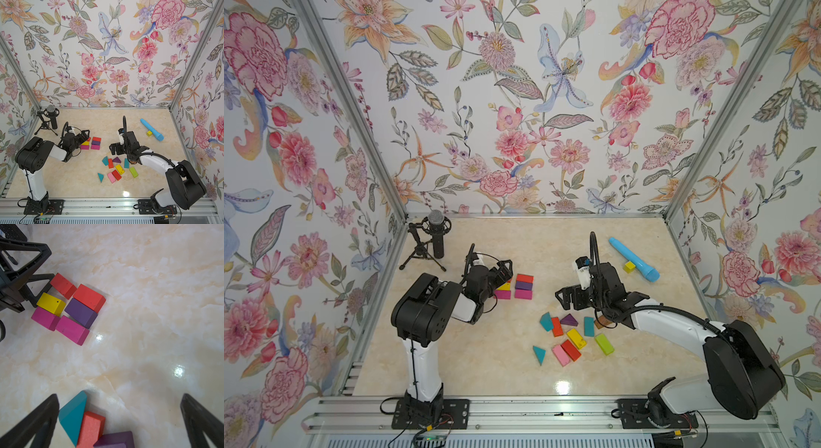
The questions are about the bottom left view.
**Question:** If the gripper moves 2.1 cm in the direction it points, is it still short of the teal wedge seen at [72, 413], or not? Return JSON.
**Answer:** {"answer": true}

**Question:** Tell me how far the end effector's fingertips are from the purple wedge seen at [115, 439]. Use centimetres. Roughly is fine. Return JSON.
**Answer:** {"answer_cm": 8}

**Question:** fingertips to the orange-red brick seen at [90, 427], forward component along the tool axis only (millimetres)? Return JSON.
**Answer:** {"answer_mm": 32}

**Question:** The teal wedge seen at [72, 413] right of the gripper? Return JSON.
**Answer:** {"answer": false}

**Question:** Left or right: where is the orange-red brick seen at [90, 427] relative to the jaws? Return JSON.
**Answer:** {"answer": "left"}

